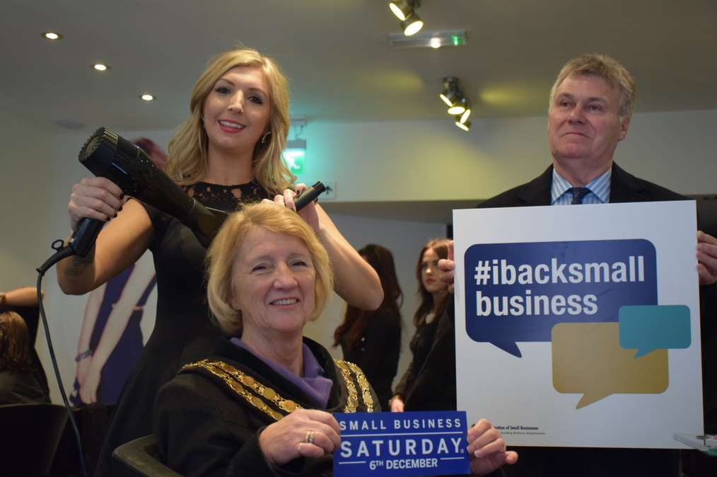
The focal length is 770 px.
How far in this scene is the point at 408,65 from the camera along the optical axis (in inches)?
224

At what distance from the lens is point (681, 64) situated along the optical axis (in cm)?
559

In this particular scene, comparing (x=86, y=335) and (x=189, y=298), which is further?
(x=86, y=335)

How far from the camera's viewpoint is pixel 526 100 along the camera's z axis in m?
6.52

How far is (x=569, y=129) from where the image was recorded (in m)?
1.90

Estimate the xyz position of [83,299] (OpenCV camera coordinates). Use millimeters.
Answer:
(-2751, 611, 7648)

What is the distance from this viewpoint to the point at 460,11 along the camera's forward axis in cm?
475

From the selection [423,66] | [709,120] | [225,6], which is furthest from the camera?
[709,120]

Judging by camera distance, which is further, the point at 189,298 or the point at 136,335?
the point at 136,335

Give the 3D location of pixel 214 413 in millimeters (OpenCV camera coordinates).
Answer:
(-264, 321, 1404)

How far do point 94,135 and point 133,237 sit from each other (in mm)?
345

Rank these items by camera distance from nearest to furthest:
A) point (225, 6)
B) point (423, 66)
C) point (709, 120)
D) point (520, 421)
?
point (520, 421)
point (225, 6)
point (423, 66)
point (709, 120)

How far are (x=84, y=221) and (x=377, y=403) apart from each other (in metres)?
0.77

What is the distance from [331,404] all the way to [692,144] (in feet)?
19.9

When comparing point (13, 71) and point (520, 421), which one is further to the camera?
point (13, 71)

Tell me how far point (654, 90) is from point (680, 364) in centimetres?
511

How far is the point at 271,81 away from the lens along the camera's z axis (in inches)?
78.2

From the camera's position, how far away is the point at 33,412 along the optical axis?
3957 millimetres

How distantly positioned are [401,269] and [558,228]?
20.6 feet

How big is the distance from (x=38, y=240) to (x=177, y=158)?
618 cm

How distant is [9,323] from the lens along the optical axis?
4.62m

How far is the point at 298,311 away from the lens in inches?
64.2

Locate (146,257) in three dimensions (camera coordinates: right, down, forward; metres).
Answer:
(-1.97, 0.18, 7.11)
